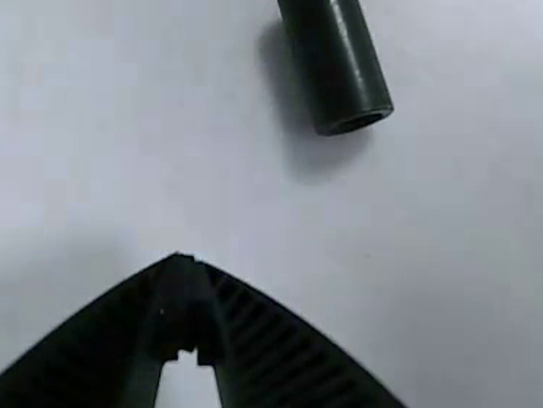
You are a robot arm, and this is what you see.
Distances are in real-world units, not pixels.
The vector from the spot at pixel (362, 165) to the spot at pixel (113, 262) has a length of 6 centimetres.
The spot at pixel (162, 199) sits 16 centimetres from the camera.
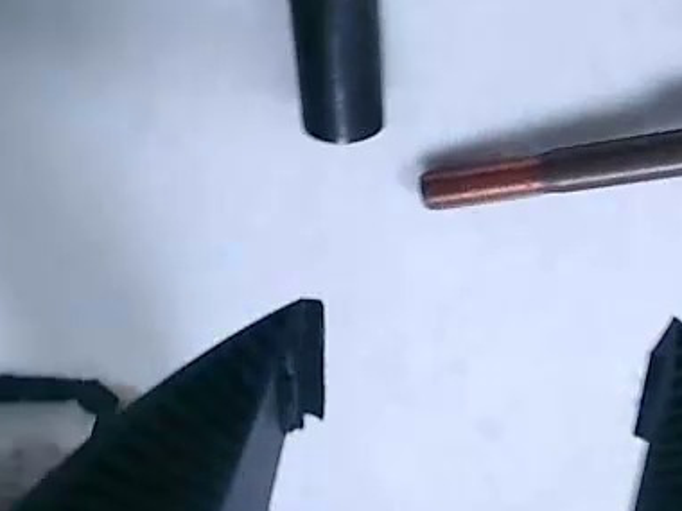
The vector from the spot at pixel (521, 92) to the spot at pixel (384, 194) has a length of 4 centimetres.
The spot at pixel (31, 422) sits 23 centimetres from the camera.
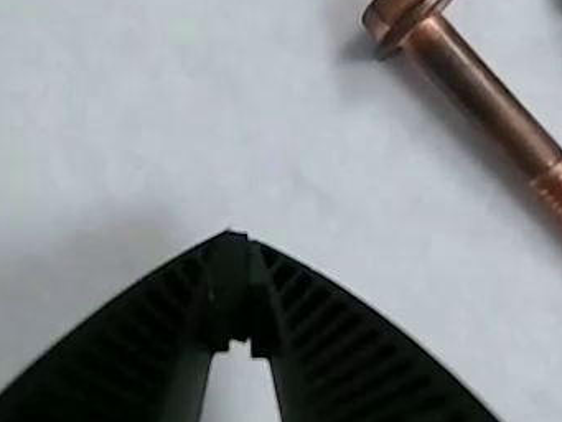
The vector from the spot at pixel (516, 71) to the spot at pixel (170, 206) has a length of 8 centimetres.
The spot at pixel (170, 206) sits 15 centimetres from the camera.
